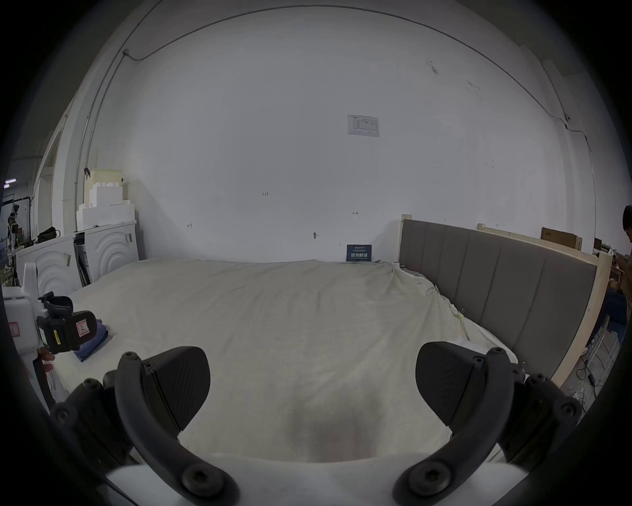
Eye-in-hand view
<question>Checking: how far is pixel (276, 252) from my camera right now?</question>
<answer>50.7in</answer>
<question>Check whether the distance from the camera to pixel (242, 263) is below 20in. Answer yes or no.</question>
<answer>No</answer>
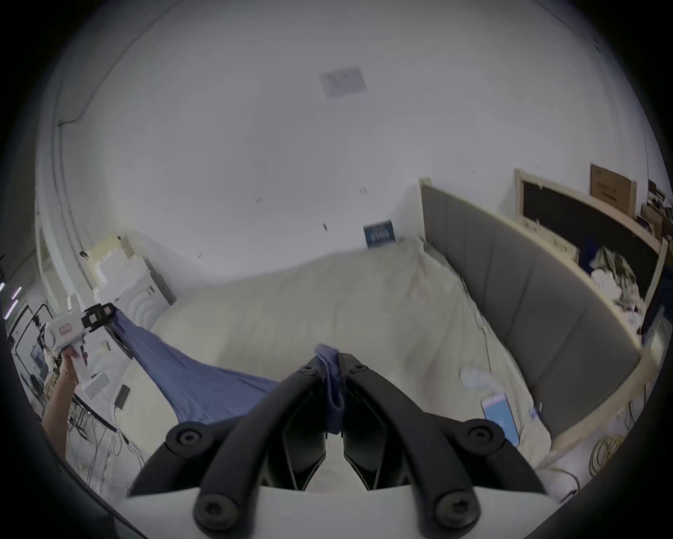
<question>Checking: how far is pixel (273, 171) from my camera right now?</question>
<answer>40.0in</answer>
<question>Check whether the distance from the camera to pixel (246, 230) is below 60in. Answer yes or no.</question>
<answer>Yes</answer>
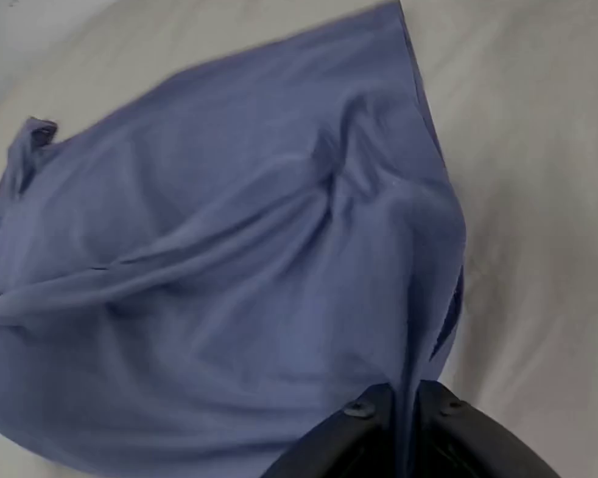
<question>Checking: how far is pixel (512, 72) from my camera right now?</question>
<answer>6.5in</answer>
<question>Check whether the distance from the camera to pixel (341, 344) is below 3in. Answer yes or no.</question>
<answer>No</answer>
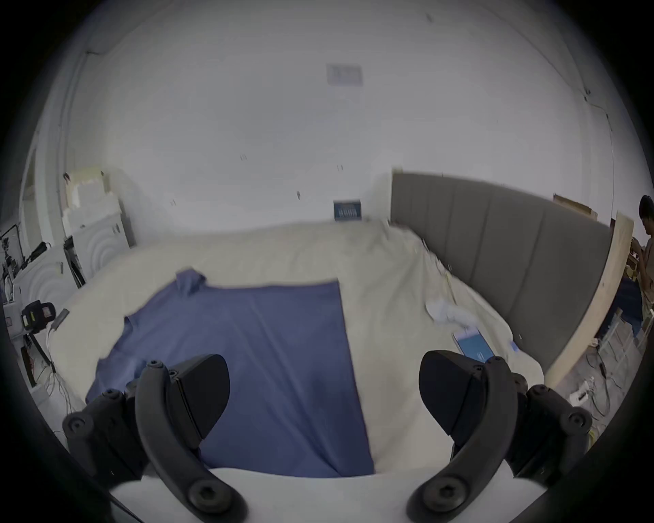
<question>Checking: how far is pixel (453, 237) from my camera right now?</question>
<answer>20.7in</answer>
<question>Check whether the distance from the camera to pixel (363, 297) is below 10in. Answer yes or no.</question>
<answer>No</answer>
